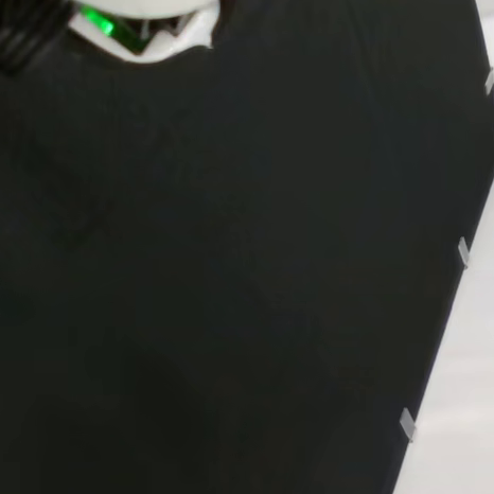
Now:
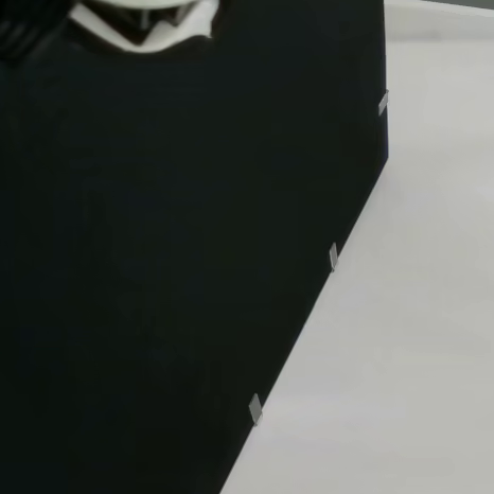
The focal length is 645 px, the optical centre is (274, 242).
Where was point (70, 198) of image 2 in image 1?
[175, 228]
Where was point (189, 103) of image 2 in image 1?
[279, 114]
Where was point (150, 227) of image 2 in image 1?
[260, 246]
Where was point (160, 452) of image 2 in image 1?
[313, 479]
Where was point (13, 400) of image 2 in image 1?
[153, 438]
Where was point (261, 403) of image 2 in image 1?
[413, 418]
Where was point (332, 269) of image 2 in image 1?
[465, 266]
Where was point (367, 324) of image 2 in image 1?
out of view
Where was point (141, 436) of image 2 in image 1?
[290, 463]
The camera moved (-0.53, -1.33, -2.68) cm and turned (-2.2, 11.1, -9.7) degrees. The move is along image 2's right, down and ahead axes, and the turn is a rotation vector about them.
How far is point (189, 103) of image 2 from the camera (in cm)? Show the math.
Same point in image 1: (279, 114)
Lens distortion: small
With the camera's turn undone = (279, 114) rotated by (2.2, -11.1, 9.7) degrees = (177, 78)
Shift in y = 78 - 103 = -25 px
Pixels from centre = 78 - 242 = -164 px
Depth = (focal length * move down - pixels from centre * move ahead) / shift = (645 * (-1.33) - (-164) * (-2.68)) / (-25) = (-857.85 - 439.52) / (-25) = -1297.37 / (-25) = 51.9 cm
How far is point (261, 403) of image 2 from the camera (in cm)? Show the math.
Same point in image 1: (413, 418)
Lens distortion: small
With the camera's turn undone = (413, 418) rotated by (2.2, -11.1, 9.7) degrees = (257, 399)
Shift in x = 257 - 261 = -4 px, too small to triangulate
Depth by eye: about 80.6 cm
